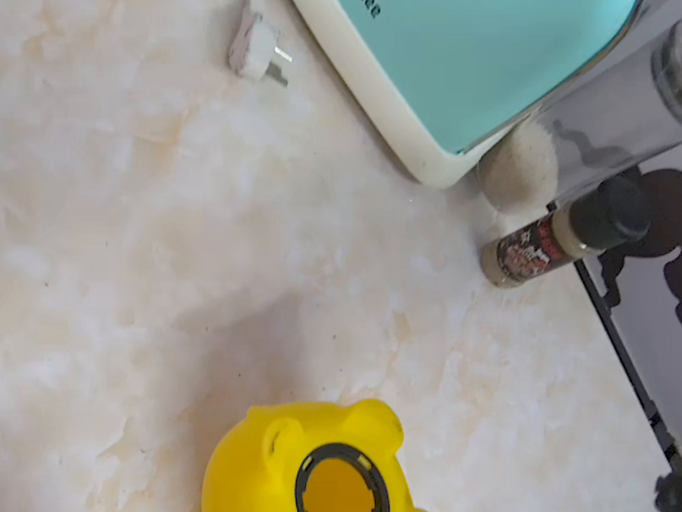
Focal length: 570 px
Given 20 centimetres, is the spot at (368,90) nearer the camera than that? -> nope
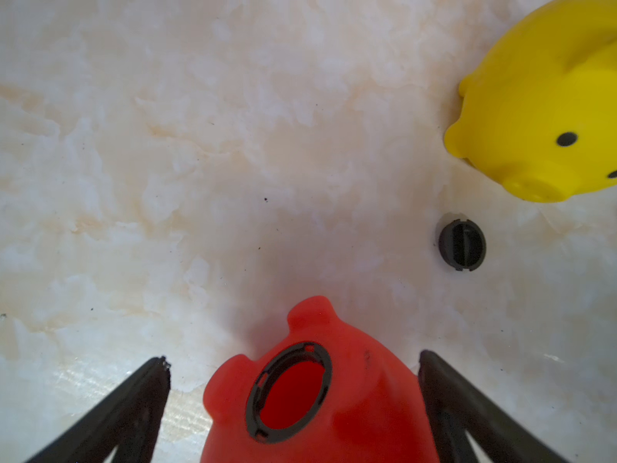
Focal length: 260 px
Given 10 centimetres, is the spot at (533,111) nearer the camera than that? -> nope
